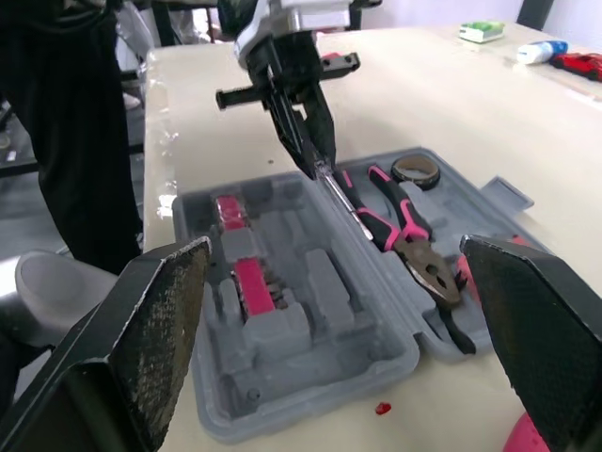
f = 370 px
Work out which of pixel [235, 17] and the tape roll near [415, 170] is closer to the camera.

pixel [235, 17]

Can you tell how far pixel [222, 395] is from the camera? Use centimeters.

18.5

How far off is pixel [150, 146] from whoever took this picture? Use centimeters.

41.0

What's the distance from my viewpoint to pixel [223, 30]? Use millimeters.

276

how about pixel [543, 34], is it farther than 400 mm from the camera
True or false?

True

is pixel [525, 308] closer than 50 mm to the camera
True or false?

False

